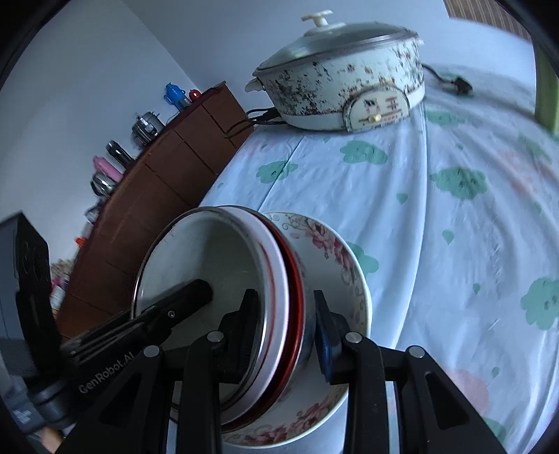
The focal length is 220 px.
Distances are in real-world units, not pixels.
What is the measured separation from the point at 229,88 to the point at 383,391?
8.223 ft

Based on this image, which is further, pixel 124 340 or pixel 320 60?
pixel 320 60

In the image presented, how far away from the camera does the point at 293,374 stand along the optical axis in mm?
74

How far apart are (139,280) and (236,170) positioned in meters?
0.258

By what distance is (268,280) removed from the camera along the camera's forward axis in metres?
0.083

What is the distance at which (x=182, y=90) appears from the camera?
171.6 cm

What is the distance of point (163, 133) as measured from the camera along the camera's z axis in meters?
1.460

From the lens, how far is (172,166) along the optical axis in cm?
159.3

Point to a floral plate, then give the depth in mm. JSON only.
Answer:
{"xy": [349, 279], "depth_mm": 119}

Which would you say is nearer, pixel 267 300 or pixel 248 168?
pixel 267 300

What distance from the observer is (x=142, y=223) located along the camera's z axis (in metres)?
1.479

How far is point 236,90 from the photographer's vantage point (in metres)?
1.833

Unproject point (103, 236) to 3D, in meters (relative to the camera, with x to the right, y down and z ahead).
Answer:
(-1.339, -0.031, 1.210)

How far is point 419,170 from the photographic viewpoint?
182 mm

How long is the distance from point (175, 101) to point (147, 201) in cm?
118.3

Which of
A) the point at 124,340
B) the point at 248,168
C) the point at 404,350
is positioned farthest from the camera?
the point at 248,168

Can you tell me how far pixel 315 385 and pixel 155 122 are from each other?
6.652 ft

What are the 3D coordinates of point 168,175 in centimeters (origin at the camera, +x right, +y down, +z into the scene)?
(-95.6, -55.4, 158.6)
